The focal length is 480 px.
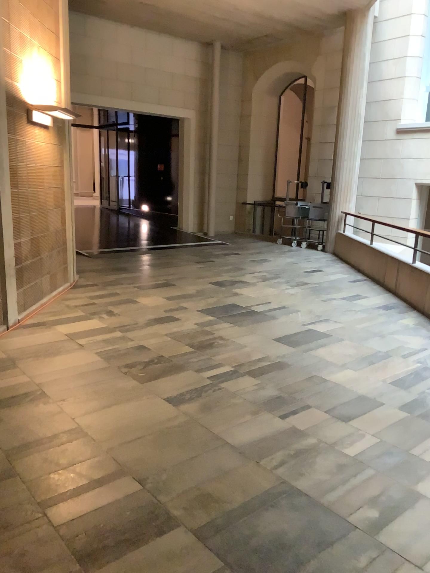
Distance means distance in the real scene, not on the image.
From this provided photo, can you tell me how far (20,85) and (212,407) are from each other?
138 inches

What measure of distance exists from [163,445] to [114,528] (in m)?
0.68

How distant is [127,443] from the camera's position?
8.93ft

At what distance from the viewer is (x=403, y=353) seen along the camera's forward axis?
426 cm

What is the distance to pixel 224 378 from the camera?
3652 mm

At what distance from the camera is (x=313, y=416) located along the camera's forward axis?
10.2 ft

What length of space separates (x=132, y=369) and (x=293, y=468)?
5.41 ft

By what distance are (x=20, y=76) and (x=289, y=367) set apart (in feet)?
12.0

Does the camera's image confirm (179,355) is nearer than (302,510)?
No

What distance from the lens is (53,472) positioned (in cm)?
244

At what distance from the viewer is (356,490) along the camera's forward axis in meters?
2.37

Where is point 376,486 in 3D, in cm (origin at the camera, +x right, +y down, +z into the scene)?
(81, 102, 240)

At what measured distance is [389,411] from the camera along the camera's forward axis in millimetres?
3182

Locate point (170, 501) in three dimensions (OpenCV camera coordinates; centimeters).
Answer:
(-22, 103, 225)

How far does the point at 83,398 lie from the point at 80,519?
3.93ft

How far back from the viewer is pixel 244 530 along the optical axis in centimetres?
207

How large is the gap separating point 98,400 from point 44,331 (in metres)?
1.61

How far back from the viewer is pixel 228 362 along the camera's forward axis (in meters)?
3.96

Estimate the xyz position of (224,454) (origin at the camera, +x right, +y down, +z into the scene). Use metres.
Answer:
(0.04, 0.94, 2.65)
